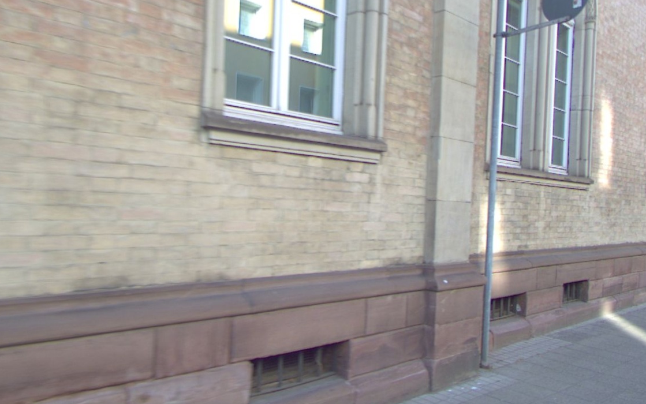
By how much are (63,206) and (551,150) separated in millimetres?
6502

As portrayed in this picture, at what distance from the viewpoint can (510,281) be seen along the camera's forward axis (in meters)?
6.13

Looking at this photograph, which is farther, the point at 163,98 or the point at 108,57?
the point at 163,98

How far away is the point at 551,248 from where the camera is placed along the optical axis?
6972 millimetres

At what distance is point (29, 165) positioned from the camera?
2385 millimetres

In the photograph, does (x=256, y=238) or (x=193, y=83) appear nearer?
(x=193, y=83)

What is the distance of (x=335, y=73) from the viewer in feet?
13.6

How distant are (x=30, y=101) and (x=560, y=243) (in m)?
6.42

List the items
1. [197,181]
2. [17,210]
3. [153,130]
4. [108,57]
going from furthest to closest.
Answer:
1. [197,181]
2. [153,130]
3. [108,57]
4. [17,210]

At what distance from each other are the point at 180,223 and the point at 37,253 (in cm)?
75

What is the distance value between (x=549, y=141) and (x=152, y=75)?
210 inches

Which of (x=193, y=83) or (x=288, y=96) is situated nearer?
(x=193, y=83)

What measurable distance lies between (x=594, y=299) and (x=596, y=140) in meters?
2.01

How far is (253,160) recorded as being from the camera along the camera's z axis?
129 inches

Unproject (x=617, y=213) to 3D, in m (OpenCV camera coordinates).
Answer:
(4.24, 0.16, 8.68)

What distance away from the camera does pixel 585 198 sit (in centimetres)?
774

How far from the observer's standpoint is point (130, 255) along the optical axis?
2.71 metres

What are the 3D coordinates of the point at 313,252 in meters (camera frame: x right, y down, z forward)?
(-0.07, 0.31, 3.65)

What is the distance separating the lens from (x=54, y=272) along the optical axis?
2430 mm

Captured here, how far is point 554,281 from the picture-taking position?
6904 millimetres

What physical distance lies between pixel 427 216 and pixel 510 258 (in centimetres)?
202

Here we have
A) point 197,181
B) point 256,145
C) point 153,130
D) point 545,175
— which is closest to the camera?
point 153,130

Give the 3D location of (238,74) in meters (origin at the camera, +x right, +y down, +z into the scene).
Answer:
(-0.58, -0.83, 3.87)
